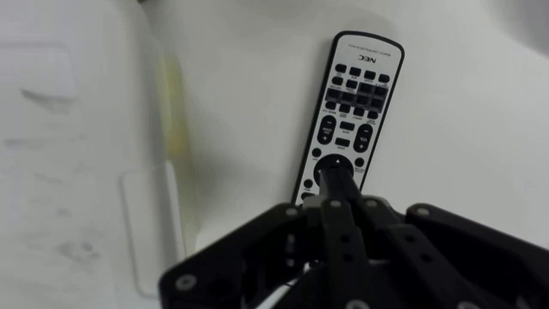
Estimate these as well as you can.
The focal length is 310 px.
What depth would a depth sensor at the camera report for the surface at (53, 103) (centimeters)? 12.0
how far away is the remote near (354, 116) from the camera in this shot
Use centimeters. 23.0
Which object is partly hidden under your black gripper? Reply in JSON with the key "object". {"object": "remote control"}
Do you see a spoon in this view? No, there's no spoon in view.
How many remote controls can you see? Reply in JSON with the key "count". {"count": 1}
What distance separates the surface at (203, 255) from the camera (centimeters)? 9.6
